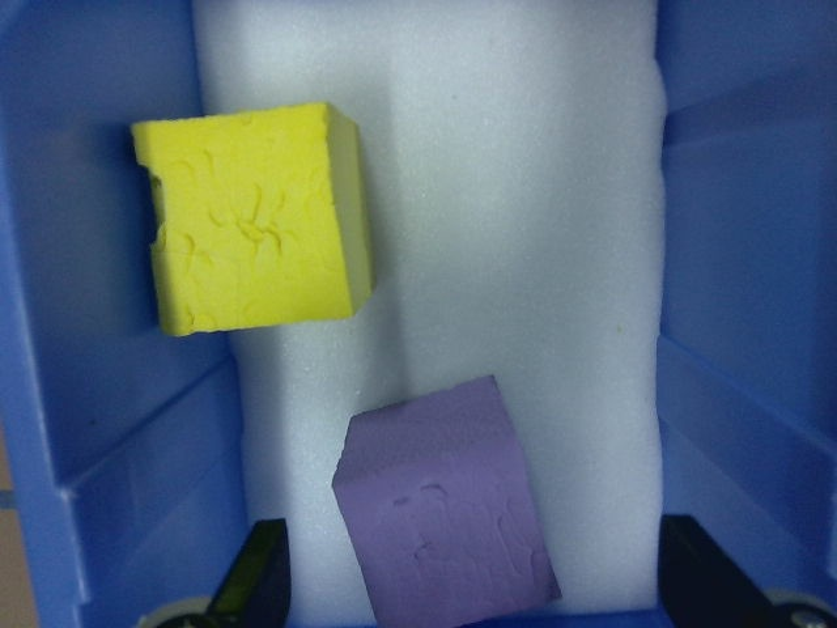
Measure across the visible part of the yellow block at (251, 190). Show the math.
Physical size ≈ 5.7 cm
Edge pixels: (243, 113), (267, 326)
Size in the image = sqrt((267 - 243)^2 + (326 - 113)^2) = 214 px
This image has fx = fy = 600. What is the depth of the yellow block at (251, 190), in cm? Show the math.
Depth = focal length * physical size / size in the image = 600 * 5.7 / 214 = 16.0 cm
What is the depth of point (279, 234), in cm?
16.4
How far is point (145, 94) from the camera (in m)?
0.17
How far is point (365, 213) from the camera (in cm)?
20.8
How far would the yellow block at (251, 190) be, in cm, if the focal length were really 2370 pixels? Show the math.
Depth = focal length * physical size / size in the image = 2370 * 5.7 / 214 = 63.1 cm
